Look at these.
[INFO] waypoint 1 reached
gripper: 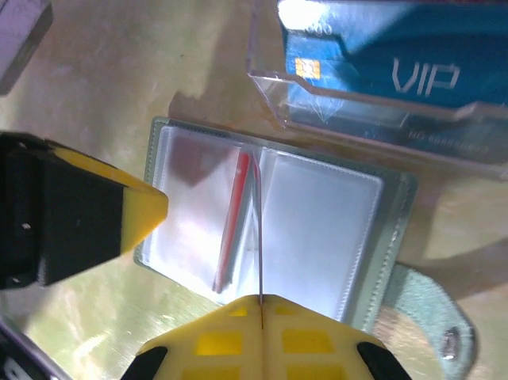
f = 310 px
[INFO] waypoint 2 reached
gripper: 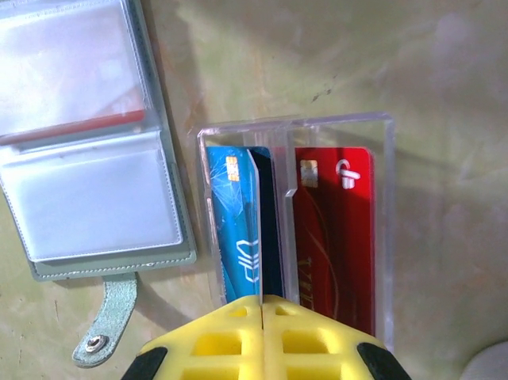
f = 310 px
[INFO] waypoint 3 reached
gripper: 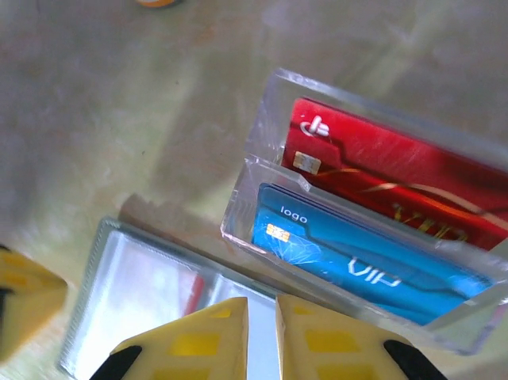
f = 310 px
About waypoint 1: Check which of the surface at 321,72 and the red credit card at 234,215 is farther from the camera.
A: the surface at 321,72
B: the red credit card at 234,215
B
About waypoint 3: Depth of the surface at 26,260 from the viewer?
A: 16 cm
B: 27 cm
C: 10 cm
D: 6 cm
A
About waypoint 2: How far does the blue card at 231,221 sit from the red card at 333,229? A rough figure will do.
5 cm
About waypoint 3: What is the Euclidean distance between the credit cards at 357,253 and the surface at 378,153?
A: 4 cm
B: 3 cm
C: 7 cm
A
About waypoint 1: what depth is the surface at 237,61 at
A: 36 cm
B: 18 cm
B
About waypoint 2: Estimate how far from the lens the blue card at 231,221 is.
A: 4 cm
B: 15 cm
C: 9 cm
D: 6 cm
B
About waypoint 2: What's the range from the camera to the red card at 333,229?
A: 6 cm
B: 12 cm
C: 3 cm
B
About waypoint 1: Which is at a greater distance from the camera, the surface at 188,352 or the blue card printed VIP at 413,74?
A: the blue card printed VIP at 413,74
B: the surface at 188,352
A
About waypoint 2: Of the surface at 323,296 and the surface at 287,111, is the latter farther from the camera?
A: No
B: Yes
B
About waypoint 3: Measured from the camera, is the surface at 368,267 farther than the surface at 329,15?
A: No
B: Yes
A
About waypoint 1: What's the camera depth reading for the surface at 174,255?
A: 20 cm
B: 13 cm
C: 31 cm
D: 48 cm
A
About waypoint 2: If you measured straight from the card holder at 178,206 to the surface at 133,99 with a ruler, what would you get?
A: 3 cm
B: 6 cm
B
